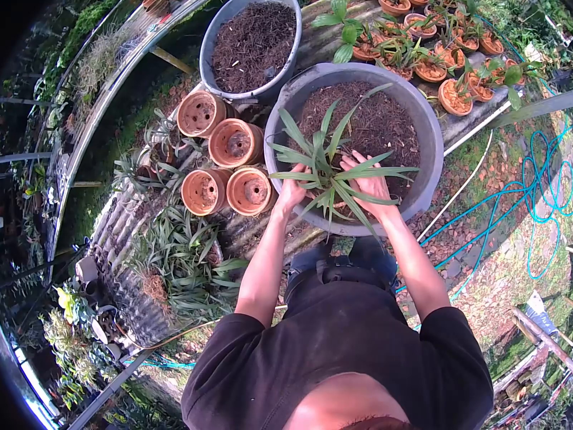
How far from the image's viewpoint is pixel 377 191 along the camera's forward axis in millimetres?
464

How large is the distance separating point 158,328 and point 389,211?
152.8cm

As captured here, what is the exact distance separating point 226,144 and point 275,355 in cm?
66.4

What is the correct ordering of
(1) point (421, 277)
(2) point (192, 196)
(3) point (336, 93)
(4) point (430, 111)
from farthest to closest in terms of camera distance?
(2) point (192, 196) > (3) point (336, 93) > (4) point (430, 111) > (1) point (421, 277)

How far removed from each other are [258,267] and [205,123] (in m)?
0.52

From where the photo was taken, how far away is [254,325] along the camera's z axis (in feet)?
1.07

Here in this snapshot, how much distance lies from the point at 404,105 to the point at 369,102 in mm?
119

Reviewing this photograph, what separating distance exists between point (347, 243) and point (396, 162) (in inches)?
33.32

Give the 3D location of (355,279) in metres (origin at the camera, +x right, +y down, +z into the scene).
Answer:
(0.147, 0.138, 0.443)

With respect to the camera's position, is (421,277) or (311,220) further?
(311,220)

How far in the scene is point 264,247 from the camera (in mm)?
487

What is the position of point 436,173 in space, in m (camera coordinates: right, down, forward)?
(0.430, -0.126, 0.525)

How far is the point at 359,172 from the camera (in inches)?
16.96

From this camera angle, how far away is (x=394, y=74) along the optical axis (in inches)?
20.41

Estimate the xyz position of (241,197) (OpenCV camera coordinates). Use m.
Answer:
(-0.153, -0.060, 0.736)

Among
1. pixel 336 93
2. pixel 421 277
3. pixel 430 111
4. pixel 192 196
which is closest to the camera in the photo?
pixel 421 277

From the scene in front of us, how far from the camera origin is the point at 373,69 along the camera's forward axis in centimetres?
53.0

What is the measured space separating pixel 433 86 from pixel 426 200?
530 millimetres

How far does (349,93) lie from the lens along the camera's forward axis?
61.1 cm

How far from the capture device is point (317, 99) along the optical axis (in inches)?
24.86

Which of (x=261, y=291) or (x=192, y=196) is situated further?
(x=192, y=196)

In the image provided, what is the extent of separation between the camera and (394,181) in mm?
645

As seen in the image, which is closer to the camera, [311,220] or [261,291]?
[261,291]
